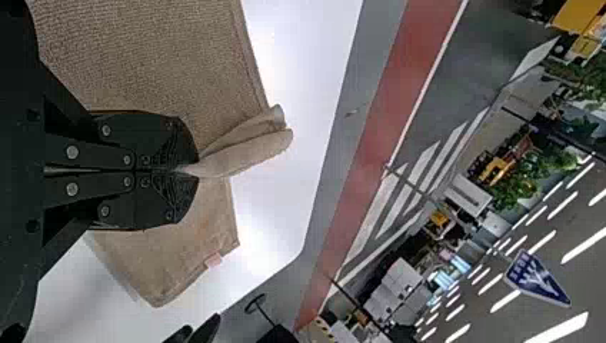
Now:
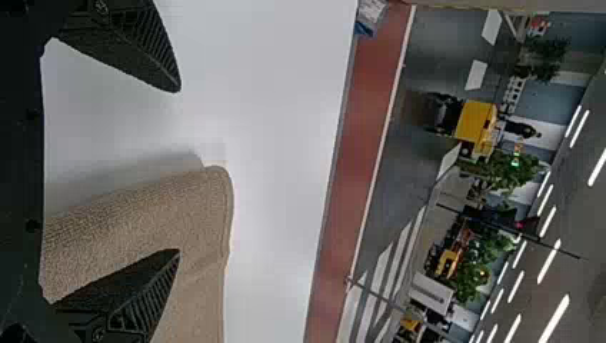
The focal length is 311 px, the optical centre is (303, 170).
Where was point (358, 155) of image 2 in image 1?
[422, 33]
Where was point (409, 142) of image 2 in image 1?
[489, 26]
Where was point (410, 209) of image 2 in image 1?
[470, 109]
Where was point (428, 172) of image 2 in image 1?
[502, 69]
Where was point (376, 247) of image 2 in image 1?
[422, 142]
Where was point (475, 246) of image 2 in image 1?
[531, 160]
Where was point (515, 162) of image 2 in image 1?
out of view
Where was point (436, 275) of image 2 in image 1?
[479, 180]
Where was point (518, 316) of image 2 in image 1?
[552, 232]
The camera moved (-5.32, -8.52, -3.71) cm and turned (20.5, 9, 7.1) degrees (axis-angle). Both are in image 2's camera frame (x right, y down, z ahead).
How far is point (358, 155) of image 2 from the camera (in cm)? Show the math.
In image 1: (422, 33)
Lens distortion: small
With the camera's turn undone = (422, 33) rotated by (-20.5, -9, -7.1) degrees = (352, 146)
Disparity in y = 146 − 155 = -9 px, too small to triangulate
Depth by eye ≈ 271.8 cm
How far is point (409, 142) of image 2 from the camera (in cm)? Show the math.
In image 1: (489, 26)
Lens distortion: small
With the camera's turn undone = (489, 26) rotated by (-20.5, -9, -7.1) degrees = (404, 136)
Disparity in y = 136 − 142 = -6 px, too small to triangulate
Depth by eye ≈ 395.4 cm
